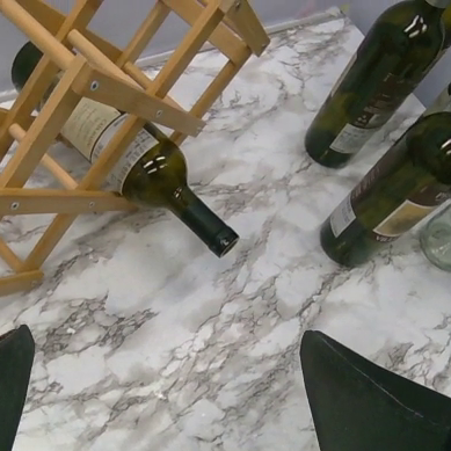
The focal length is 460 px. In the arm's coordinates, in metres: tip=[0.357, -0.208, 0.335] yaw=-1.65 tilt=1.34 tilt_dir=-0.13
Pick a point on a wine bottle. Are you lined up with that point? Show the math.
Wine bottle: at (439, 153)
Going straight down, the gripper lands at: (113, 449)
Gap right in the picture ~ 0.254 m
Gap up in the picture ~ 0.226 m
Picture right, in the arm's axes = (cos(yaw), sin(yaw)) = (cos(-1.65), sin(-1.65)) = (-0.079, -0.997)
Picture up, in the arm's axes = (-sin(yaw), cos(yaw)) = (0.997, -0.079)
Move = gap right * picture right + gap up * picture up = 0.254 * (-0.079, -0.997) + 0.226 * (0.997, -0.079) = (0.205, -0.271) m
Goal = tip + move = (0.357, -0.208) + (0.205, -0.271) = (0.562, -0.479) m
Distance to move = sqrt(0.205**2 + (-0.271)**2) = 0.340 m
Lined up (within 0.02 m)? 0.340 >= 0.02, so no
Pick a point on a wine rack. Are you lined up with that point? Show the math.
Wine rack: at (102, 72)
Going straight down, the gripper lands at: (113, 449)
Gap right in the picture ~ -0.035 m
Gap up in the picture ~ 0.210 m
Picture right, in the arm's axes = (cos(yaw), sin(yaw)) = (cos(-1.65), sin(-1.65)) = (-0.079, -0.997)
Picture up, in the arm's axes = (-sin(yaw), cos(yaw)) = (0.997, -0.079)
Move = gap right * picture right + gap up * picture up = -0.035 * (-0.079, -0.997) + 0.210 * (0.997, -0.079) = (0.212, 0.018) m
Goal = tip + move = (0.357, -0.208) + (0.212, 0.018) = (0.569, -0.190) m
Distance to move = sqrt(0.212**2 + 0.018**2) = 0.213 m
Lined up (within 0.02 m)? 0.213 >= 0.02, so no
